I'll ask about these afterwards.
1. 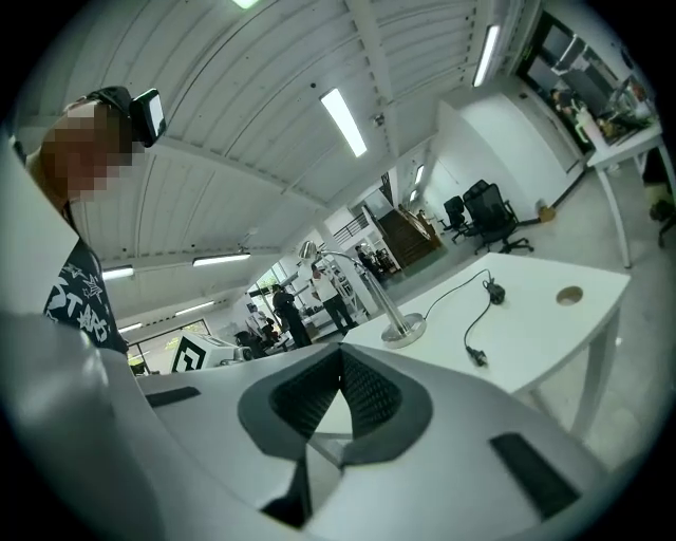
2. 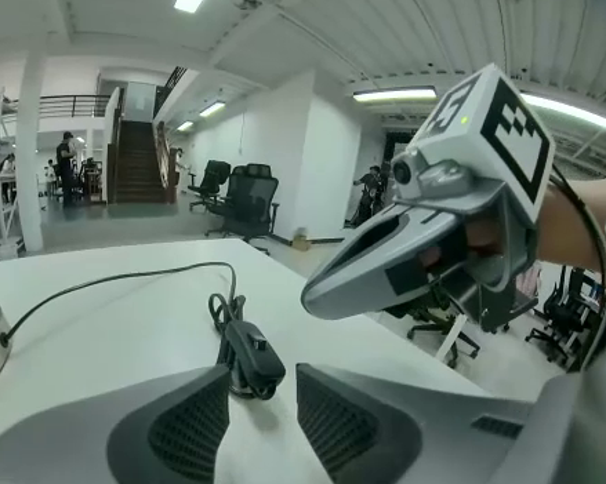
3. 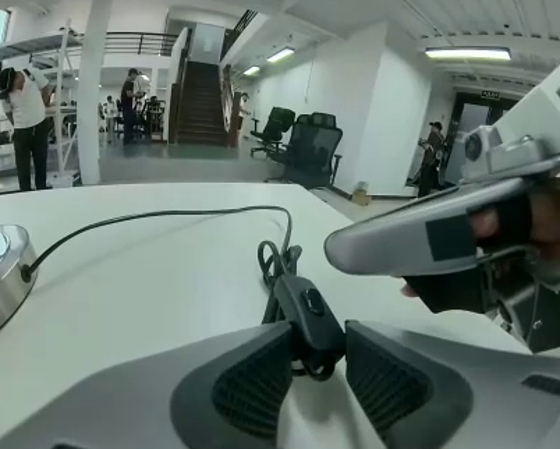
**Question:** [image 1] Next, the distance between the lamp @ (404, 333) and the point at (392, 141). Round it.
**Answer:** Around 3.5 m

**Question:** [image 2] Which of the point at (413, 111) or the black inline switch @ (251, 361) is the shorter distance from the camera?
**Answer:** The black inline switch @ (251, 361)

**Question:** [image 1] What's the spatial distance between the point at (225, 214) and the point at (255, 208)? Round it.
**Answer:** Around 0.5 m

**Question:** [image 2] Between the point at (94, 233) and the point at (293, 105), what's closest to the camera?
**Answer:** The point at (94, 233)

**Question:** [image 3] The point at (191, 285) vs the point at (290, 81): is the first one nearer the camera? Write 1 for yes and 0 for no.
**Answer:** 1

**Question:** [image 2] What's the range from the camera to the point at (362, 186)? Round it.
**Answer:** Around 4.5 m

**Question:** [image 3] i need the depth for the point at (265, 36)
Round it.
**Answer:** Around 3.4 m

